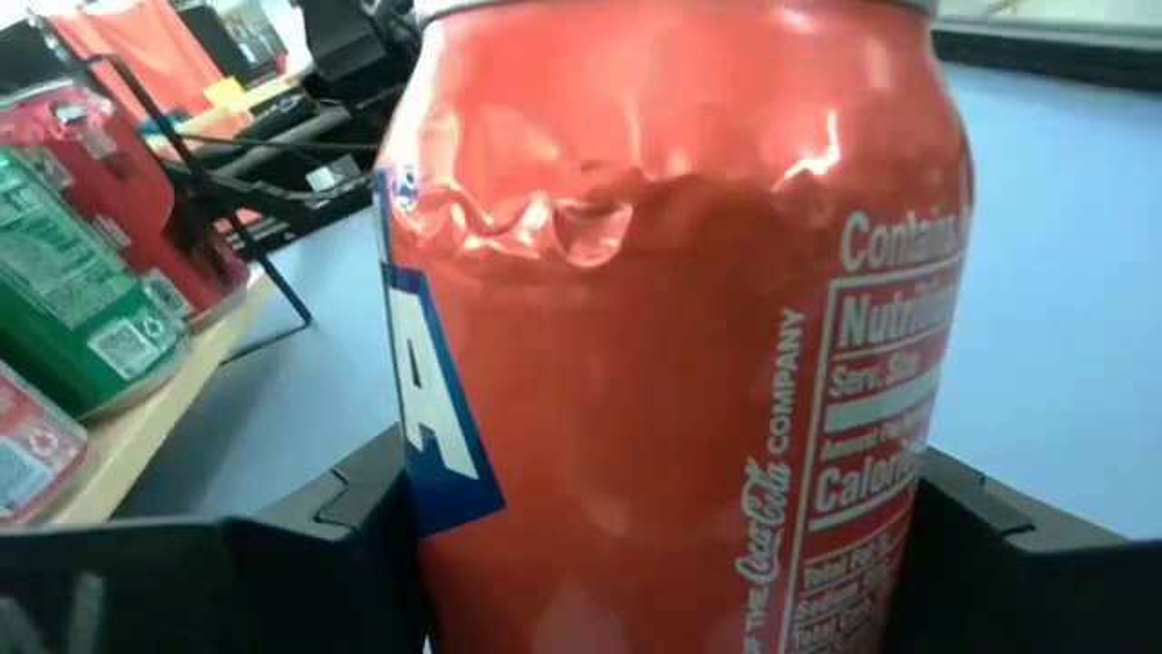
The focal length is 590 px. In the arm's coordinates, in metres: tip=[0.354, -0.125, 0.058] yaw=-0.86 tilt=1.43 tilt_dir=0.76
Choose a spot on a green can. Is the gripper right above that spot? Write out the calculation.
Green can: pixel (95, 344)
Going straight down, the gripper lands at: (722, 611)
Error right in the image: about -0.221 m
Error up in the image: about 0.120 m
Image right, in the arm's axes = (cos(yaw), sin(yaw)) = (cos(-0.86), sin(-0.86)) = (0.652, -0.758)
Image up, in the arm's axes = (-sin(yaw), cos(yaw)) = (0.758, 0.652)
Move = error right * image right + error up * image up = -0.221 * (0.652, -0.758) + 0.120 * (0.758, 0.652) = (-0.053, 0.246) m
Goal = tip + move = (0.354, -0.125) + (-0.053, 0.246) = (0.301, 0.121) m
Distance to move = sqrt((-0.053)^2 + 0.246^2) = 0.252 m
Lined up (within 0.02 m)? 0.252 >= 0.02, so no
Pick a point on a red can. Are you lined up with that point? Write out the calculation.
Red can: pixel (676, 180)
Going straight down, the gripper lands at: (722, 611)
Error right in the image: about 0.017 m (measured parallel to the ground, though from here the point appears left of the landing spot)
Error up in the image: about -0.035 m (measured parallel to the ground, though from here the point appears above the landing spot)
Image right, in the arm's axes = (cos(yaw), sin(yaw)) = (cos(-0.86), sin(-0.86)) = (0.652, -0.758)
Image up, in the arm's axes = (-sin(yaw), cos(yaw)) = (0.758, 0.652)
Move = error right * image right + error up * image up = 0.017 * (0.652, -0.758) + (-0.035) * (0.758, 0.652) = (-0.015, -0.036) m
Goal = tip + move = (0.354, -0.125) + (-0.015, -0.036) = (0.339, -0.161) m
Distance to move = sqrt((-0.015)^2 + (-0.036)^2) = 0.039 m
Lined up (within 0.02 m)? 0.039 >= 0.02, so no
